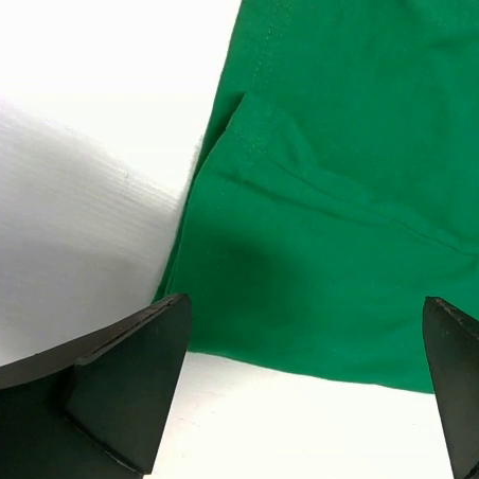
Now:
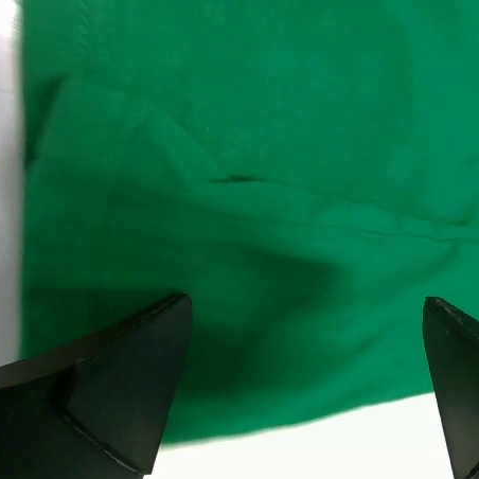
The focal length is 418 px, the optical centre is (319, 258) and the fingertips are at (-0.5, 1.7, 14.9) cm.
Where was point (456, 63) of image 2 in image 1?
out of view
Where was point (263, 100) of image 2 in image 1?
[349, 126]
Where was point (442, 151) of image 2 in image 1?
[469, 184]
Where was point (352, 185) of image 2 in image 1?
[401, 196]
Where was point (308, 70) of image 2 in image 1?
[380, 112]
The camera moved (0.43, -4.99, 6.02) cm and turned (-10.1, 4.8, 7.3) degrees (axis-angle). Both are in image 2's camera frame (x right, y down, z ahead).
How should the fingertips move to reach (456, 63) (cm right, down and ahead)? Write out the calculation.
Match in image 1: out of view, so can't triangulate
Depth by eye ≈ 18.8 cm
Right of the camera = (x - centre x) · depth / focal length = (456 - 319) · 18.8 / 418 = 6.2 cm
Down from the camera = (y - centre y) · depth / focal length = (63 - 258) · 18.8 / 418 = -8.8 cm
Offset = (right, down, depth) - fingertips = (6.2, -8.8, 18.8) - (-0.5, 1.7, 14.9) = (6.7, -10.5, 3.9) cm
Is that point where the fingertips would close? no
